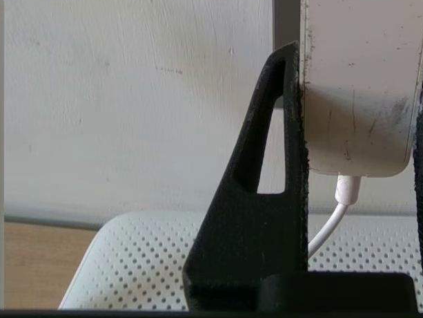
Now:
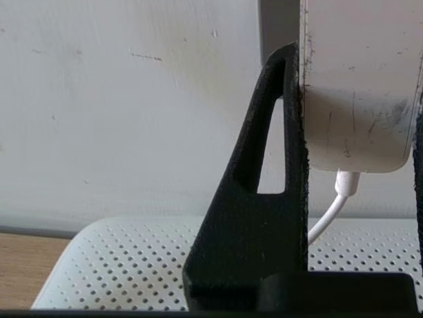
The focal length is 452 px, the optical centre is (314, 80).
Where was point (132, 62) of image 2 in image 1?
[156, 74]
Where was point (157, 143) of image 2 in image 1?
[175, 146]
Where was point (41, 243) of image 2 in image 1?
[65, 234]
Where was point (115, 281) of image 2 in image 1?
[140, 269]
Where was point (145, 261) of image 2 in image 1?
[166, 252]
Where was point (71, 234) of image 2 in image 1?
[94, 225]
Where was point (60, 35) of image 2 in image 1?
[91, 49]
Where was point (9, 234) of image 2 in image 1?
[35, 225]
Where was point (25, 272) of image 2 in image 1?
[52, 260]
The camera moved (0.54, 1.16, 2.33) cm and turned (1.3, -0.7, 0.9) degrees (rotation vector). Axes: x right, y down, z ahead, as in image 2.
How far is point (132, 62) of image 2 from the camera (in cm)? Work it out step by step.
Match in image 1: (156, 74)
Lens distortion: small
Corrected for the turn = (156, 74) rotated by (-1.3, 0.7, -0.9) degrees = (162, 87)
Shift in x = 162 − 132 = 30 px
Pixels from centre = 162 − 314 = -152 px
Depth = (focal length × move right − pixels from centre × move ahead) ÷ shift = (452 × 0.54 − (-152) × 2.33) ÷ 30 = (244.08 − (-354.16)) ÷ 30 = 598.24 ÷ 30 = 19.9 cm
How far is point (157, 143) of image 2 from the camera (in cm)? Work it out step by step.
Match in image 1: (175, 146)
Lens distortion: small
Corrected for the turn = (175, 146) rotated by (-1.3, 0.7, -0.9) degrees = (182, 158)
Shift in x = 182 − 157 = 25 px
Pixels from centre = 182 − 314 = -132 px
Depth = (focal length × move right − pixels from centre × move ahead) ÷ shift = (452 × 0.54 − (-132) × 2.33) ÷ 25 = (244.08 − (-307.56)) ÷ 25 = 551.64 ÷ 25 = 22.1 cm
